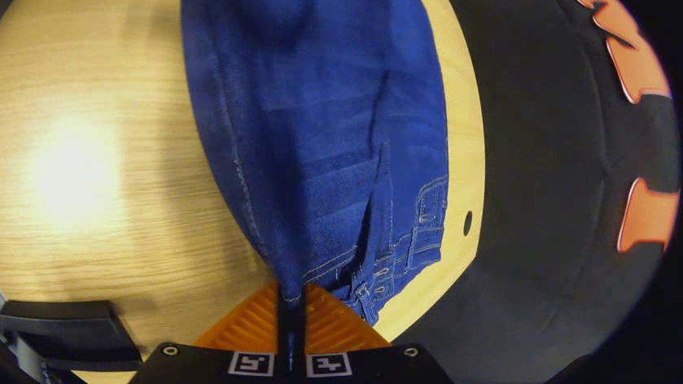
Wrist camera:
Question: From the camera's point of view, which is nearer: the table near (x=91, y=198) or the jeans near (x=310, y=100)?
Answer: the table

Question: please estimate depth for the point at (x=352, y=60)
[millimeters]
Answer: 170 mm

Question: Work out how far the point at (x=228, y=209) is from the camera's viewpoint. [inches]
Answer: 5.0 in

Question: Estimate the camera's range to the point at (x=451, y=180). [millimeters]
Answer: 346 mm

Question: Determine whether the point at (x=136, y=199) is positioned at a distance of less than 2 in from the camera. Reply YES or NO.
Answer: NO

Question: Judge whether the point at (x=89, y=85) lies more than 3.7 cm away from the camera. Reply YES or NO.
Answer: YES

